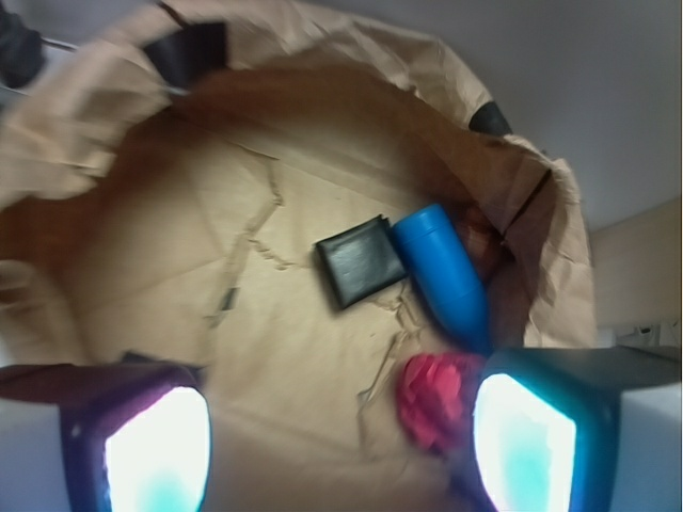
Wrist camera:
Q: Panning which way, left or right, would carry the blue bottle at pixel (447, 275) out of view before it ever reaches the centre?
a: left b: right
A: a
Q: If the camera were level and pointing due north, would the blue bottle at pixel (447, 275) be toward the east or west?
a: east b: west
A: a
